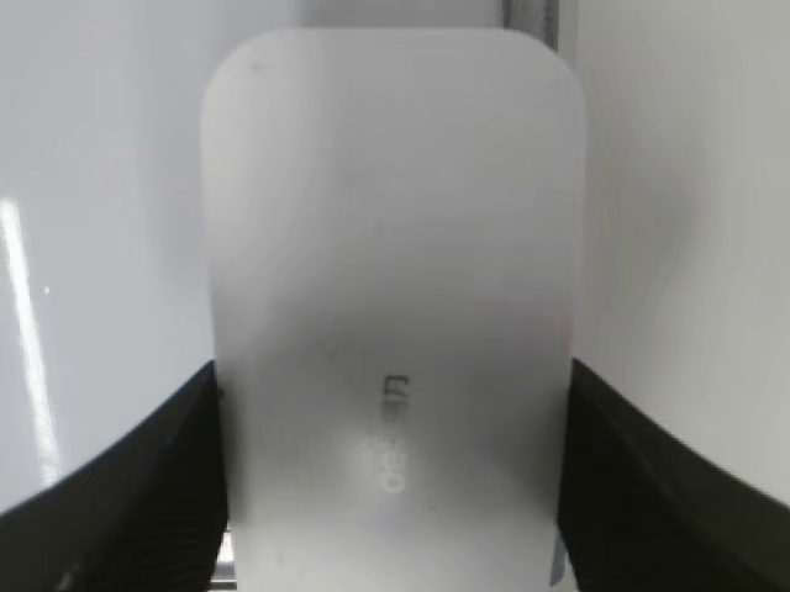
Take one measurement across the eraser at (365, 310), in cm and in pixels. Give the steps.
Physical size ≈ 6.2 cm
Endpoints: (214, 310), (572, 310)
Size in pixels = 572 - 214 = 358 px
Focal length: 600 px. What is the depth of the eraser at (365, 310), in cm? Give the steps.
Distance = focal length * physical size / size in pixels = 600 * 6.2 / 358 = 10.4 cm
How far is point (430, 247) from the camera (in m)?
0.10
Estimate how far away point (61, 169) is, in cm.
17.5
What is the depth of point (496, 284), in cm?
10.4
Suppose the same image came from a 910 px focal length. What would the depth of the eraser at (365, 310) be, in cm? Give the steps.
Distance = focal length * physical size / size in pixels = 910 * 6.2 / 358 = 15.8 cm
